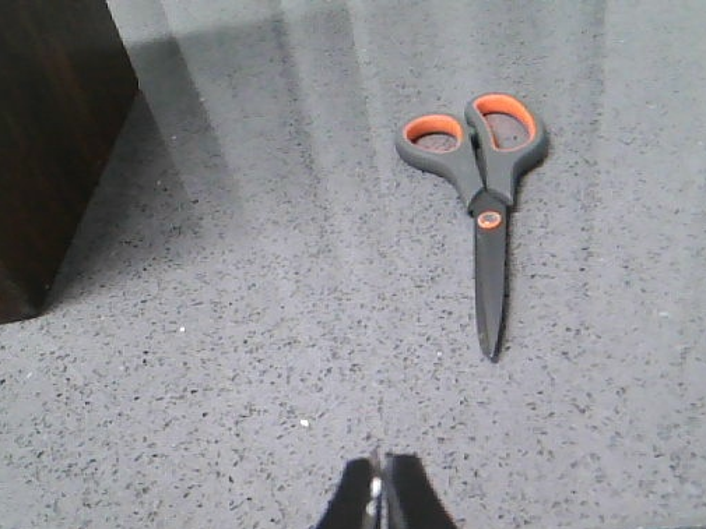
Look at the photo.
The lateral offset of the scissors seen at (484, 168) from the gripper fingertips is 6 centimeters to the right.
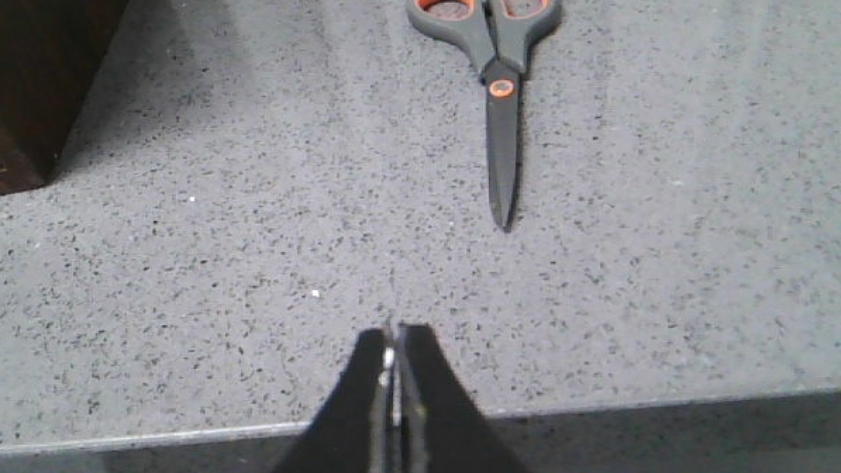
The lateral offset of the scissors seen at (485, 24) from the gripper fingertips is 5 centimeters to the right.
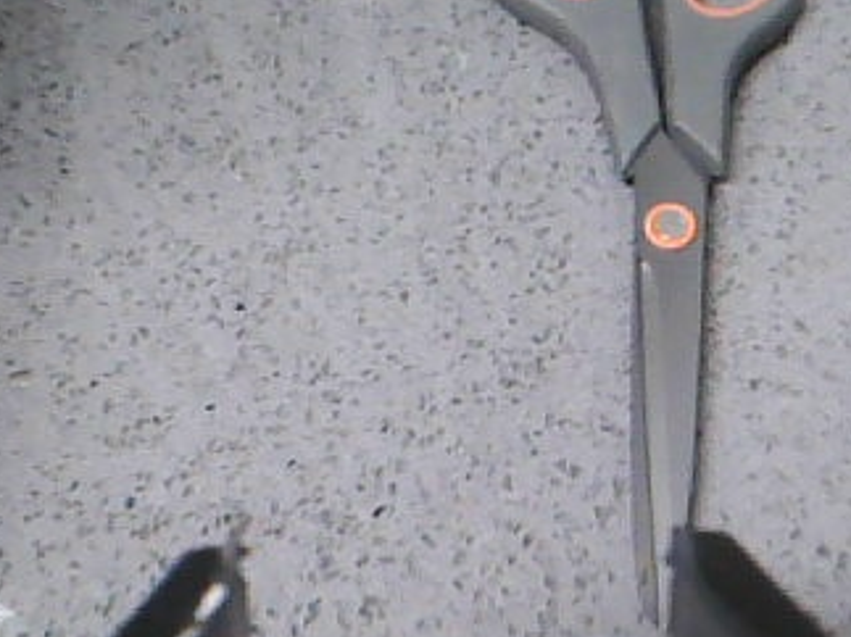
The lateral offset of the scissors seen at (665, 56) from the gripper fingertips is 5 centimeters to the right.
